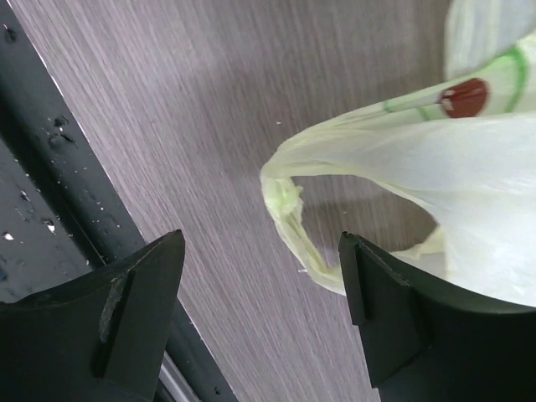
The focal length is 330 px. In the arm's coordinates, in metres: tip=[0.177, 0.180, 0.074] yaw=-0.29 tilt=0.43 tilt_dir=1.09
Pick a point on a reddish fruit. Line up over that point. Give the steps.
Reddish fruit: pixel (464, 100)
Going straight down, the gripper lands at: (256, 185)
Error right in the picture ≈ 0.091 m
Error up in the picture ≈ 0.058 m
Picture right, in the arm's axes = (cos(yaw), sin(yaw)) = (cos(-0.29), sin(-0.29)) = (0.958, -0.286)
Picture up, in the arm's axes = (-sin(yaw), cos(yaw)) = (0.286, 0.958)
Move = error right × picture right + error up × picture up = 0.091 × (0.958, -0.286) + 0.058 × (0.286, 0.958) = (0.104, 0.030) m
New position = tip + move = (0.177, 0.180) + (0.104, 0.030) = (0.281, 0.210) m
Length of the move = √(0.104² + 0.030²) = 0.108 m
Lined up already (within 0.02 m)? 0.108 ≥ 0.02, so no
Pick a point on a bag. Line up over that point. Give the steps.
Bag: pixel (449, 146)
Going straight down, the gripper lands at: (256, 185)
Error right in the picture ≈ 0.074 m
Error up in the picture ≈ 0.044 m
Picture right, in the arm's axes = (cos(yaw), sin(yaw)) = (cos(-0.29), sin(-0.29)) = (0.958, -0.286)
Picture up, in the arm's axes = (-sin(yaw), cos(yaw)) = (0.286, 0.958)
Move = error right × picture right + error up × picture up = 0.074 × (0.958, -0.286) + 0.044 × (0.286, 0.958) = (0.083, 0.021) m
New position = tip + move = (0.177, 0.180) + (0.083, 0.021) = (0.260, 0.201) m
Length of the move = √(0.083² + 0.021²) = 0.086 m
Lined up already (within 0.02 m)? 0.086 ≥ 0.02, so no
